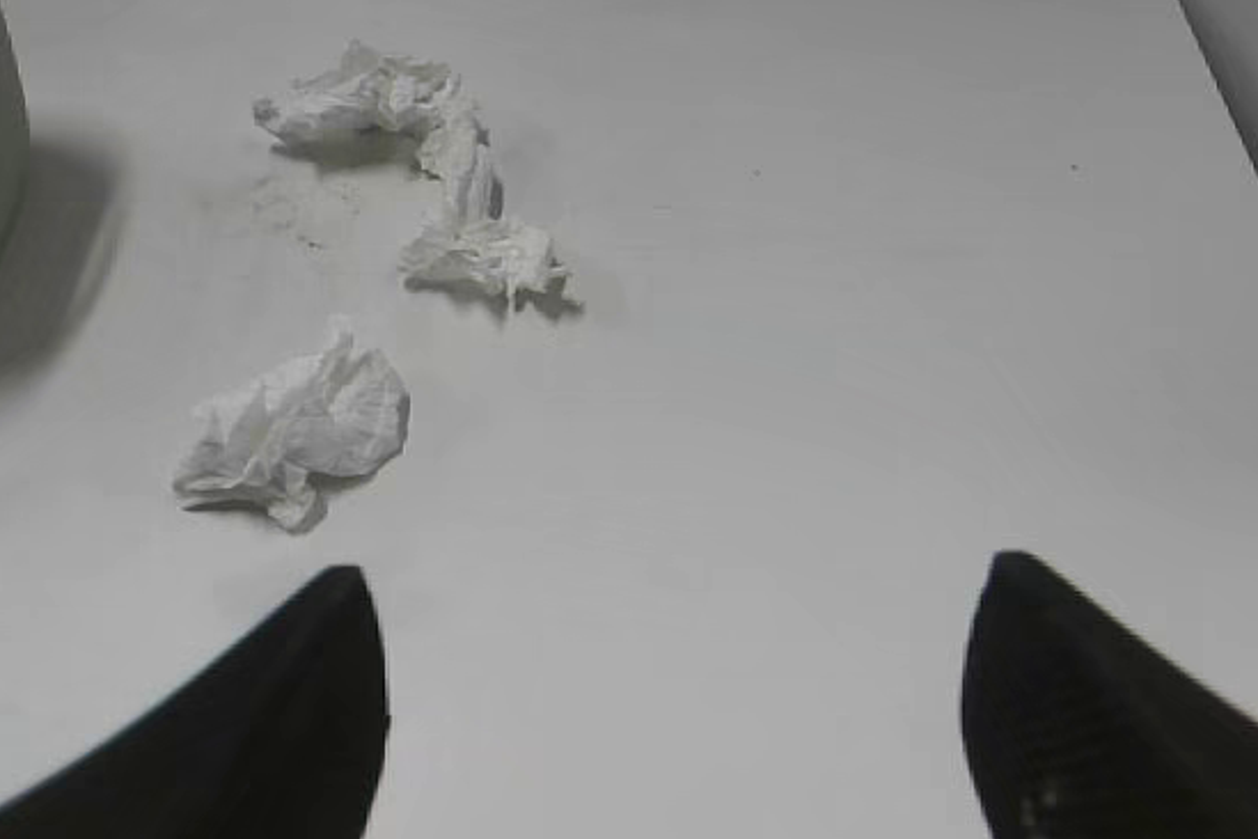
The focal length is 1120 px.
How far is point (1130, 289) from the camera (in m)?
0.451
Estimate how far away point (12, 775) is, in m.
0.302
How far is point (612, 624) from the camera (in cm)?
34.3
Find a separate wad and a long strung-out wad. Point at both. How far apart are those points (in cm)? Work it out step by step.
Separate wad: at (294, 425), depth ~ 35.0 cm
Long strung-out wad: at (459, 157), depth ~ 45.1 cm
Offset in the image plane ~ 11.1 cm
Depth offset = 45.1 - 35.0 = 10.1 cm
Distance = sqrt(offset in the image plane**2 + depth offset**2) = sqrt(11.1**2 + 10.1**2) = 15.0 cm
